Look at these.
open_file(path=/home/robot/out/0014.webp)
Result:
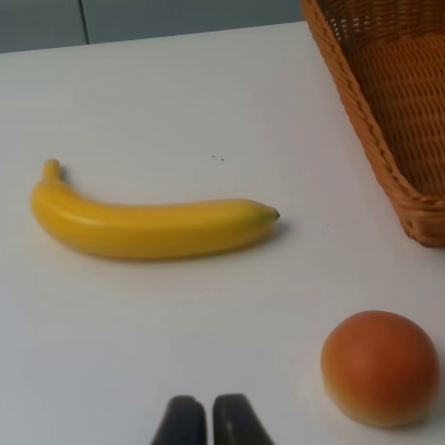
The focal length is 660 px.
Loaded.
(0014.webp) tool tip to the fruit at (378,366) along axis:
21.3 cm
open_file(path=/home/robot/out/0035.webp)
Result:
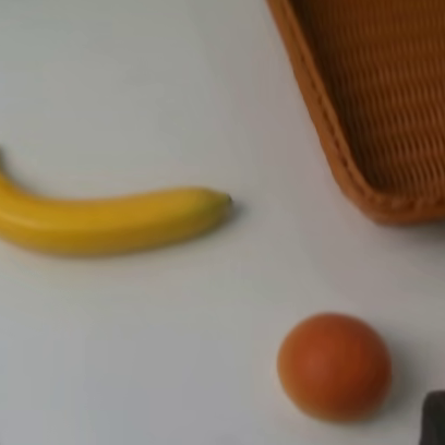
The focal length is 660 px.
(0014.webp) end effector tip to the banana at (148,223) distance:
33.8 cm
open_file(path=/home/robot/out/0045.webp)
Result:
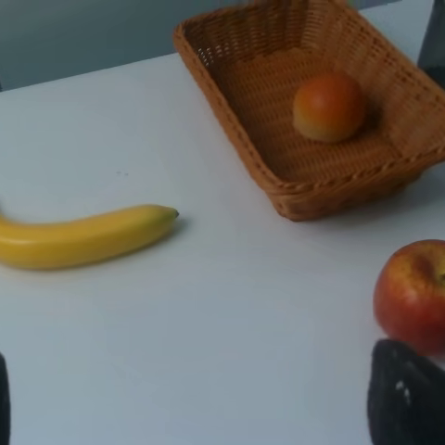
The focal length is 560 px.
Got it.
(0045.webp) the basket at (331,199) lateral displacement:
13.1 cm to the right
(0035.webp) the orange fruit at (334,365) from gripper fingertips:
26.2 cm
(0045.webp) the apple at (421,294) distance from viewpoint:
38.0 cm
